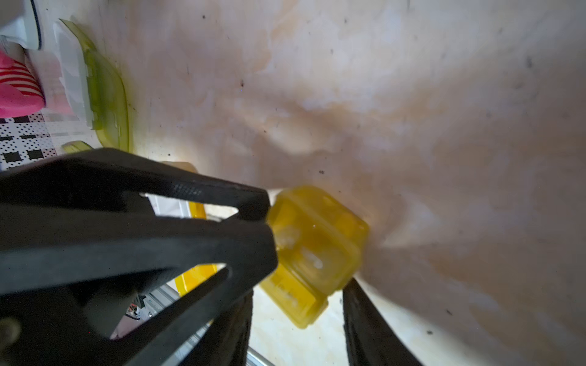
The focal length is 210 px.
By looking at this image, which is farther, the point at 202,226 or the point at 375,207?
the point at 375,207

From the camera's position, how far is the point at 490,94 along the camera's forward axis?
0.061 metres

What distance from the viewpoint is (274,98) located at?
0.104m

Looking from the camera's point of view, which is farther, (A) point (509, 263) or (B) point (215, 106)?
(B) point (215, 106)

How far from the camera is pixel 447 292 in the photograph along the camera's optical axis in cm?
8.2

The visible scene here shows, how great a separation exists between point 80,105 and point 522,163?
366 millimetres

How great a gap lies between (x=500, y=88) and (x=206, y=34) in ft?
0.453

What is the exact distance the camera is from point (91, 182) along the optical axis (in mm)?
84

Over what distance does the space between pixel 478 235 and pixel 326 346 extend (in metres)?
0.108

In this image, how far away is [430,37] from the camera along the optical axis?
0.066 meters

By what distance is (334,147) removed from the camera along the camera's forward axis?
0.093 m

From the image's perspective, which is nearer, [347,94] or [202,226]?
[202,226]

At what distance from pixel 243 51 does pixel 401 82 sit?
0.262 ft

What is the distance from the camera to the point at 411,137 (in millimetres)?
76

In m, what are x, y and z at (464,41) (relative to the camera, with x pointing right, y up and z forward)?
(0.051, 0.039, 0.062)

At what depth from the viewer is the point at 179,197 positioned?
0.089m

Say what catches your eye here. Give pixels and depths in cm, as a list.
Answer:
- small amber pillbox (313, 244): 8.8 cm

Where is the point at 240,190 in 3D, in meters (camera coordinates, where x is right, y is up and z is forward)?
(-0.025, -0.004, 0.095)
